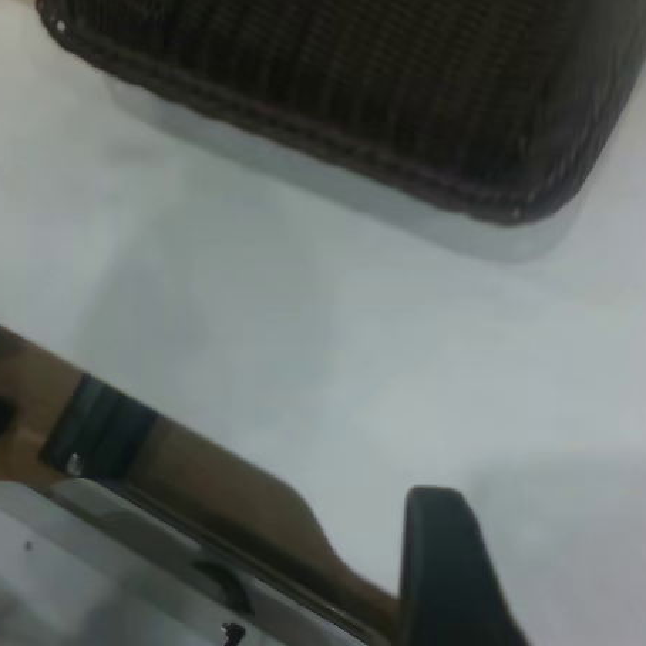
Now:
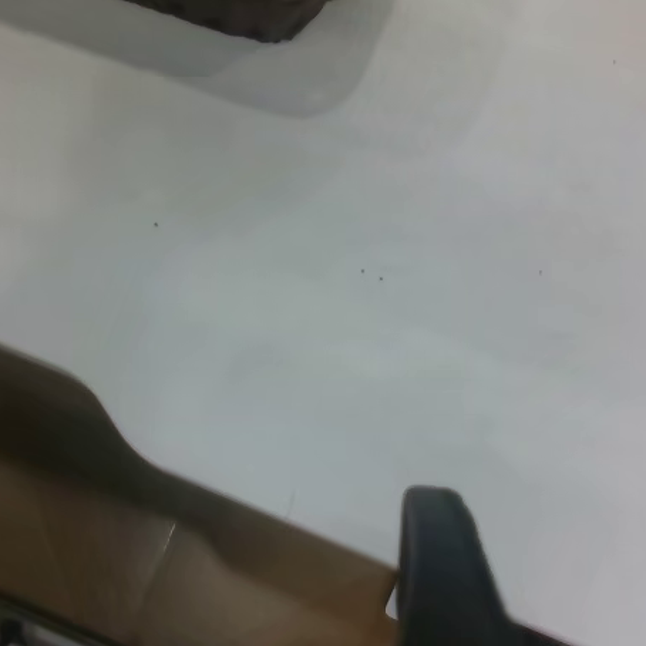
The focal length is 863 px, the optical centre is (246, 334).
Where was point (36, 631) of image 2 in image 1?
[254, 583]
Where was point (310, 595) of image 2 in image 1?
hidden
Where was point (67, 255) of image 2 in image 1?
[290, 383]
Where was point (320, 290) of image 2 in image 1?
[515, 435]
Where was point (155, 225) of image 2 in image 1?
[366, 360]
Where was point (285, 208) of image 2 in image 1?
[487, 352]
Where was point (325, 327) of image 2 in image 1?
[517, 471]
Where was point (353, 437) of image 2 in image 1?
[536, 576]
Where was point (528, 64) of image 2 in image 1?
out of view
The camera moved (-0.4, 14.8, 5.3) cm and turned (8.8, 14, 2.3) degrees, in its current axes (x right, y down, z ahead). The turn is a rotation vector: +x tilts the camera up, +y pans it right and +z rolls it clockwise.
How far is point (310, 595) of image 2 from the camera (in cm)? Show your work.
In image 1: hidden, so can't triangulate
Depth ≈ 123.3 cm
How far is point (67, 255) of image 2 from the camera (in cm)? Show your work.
In image 1: (290, 383)
Lens distortion: small
Without the rotation = (290, 383) rotated by (-8.8, -14, -2.3) degrees = (80, 523)
Shift in y = 523 - 255 = 268 px
Pixels from centre = 523 - 334 = 189 px
Depth = (focal length × move down - pixels from centre × move ahead) / shift = (863 × 14.8 - 189 × 5.3) / 268 = (12772.4 - 1001.7) / 268 = 11770.7 / 268 = 43.9 cm
